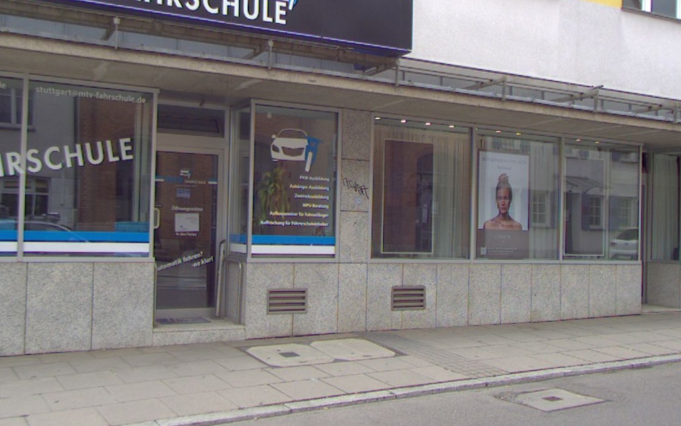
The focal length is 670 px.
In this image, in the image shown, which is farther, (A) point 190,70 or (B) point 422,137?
(B) point 422,137

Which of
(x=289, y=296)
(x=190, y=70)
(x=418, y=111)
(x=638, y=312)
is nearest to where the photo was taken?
(x=190, y=70)

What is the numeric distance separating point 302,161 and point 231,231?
1.19 m

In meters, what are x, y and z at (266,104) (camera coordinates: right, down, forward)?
(-0.93, -1.30, 8.25)

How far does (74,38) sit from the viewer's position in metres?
5.68

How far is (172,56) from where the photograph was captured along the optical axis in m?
6.17

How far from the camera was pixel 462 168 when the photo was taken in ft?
32.7

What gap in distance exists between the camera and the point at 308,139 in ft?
28.8

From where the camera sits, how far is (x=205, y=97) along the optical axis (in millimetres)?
8115

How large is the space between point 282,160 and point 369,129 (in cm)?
134

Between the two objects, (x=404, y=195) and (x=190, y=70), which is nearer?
(x=190, y=70)

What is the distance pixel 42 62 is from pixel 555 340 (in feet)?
21.0

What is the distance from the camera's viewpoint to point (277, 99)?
7.83 meters

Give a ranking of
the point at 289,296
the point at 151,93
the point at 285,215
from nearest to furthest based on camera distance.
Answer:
the point at 151,93 < the point at 289,296 < the point at 285,215

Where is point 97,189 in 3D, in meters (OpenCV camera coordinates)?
(-4.77, -0.45, 12.73)

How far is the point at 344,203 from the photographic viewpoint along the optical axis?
822cm

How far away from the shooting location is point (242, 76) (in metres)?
6.69

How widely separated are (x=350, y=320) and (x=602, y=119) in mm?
4280

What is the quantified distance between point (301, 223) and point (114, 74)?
3302mm

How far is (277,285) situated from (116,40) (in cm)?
318

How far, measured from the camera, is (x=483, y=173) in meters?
9.77

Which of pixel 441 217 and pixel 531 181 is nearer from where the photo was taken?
pixel 441 217

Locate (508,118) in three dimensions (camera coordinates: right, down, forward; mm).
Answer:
(2261, -1237, 9247)
